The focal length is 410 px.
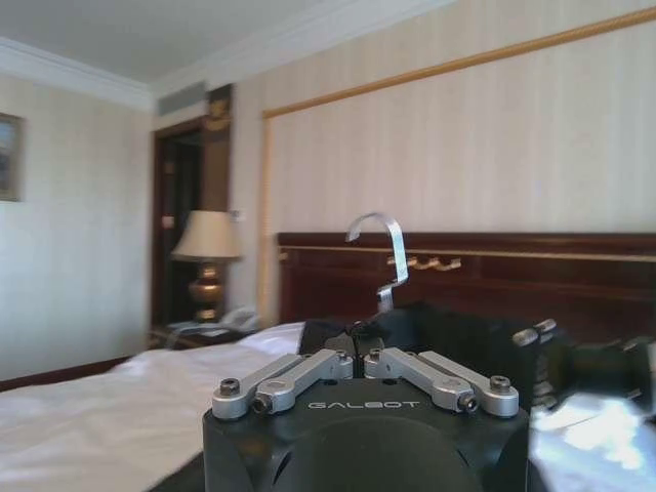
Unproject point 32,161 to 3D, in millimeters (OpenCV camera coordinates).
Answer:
(-2240, -677, 2999)

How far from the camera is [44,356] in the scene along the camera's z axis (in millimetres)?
3101

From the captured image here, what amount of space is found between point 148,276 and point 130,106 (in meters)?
1.529

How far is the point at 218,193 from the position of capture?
9.861 feet

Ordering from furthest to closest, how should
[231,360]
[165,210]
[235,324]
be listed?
[165,210]
[235,324]
[231,360]

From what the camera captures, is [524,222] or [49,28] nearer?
[524,222]

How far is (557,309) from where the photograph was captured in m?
1.557

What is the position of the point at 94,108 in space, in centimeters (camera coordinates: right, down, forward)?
(-196.0, -119.2, 332.3)

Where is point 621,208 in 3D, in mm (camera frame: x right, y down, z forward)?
(1077, -159, 1480)

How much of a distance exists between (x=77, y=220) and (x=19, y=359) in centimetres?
111.8

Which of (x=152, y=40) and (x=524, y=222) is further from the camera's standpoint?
(x=152, y=40)

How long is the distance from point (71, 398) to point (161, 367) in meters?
0.319

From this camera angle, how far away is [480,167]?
1.810 meters

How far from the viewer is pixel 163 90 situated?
3.522 metres

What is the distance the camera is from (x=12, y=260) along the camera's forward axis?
2.930 meters

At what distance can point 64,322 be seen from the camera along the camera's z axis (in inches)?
125.98

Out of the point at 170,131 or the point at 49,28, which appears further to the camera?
the point at 170,131

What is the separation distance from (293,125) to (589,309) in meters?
1.885

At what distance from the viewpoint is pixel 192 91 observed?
326.3 cm

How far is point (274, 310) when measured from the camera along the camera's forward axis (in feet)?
8.607

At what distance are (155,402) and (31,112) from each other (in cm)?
282.0

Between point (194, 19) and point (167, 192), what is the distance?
1.620 metres

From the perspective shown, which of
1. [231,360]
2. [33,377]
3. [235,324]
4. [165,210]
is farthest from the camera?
[165,210]
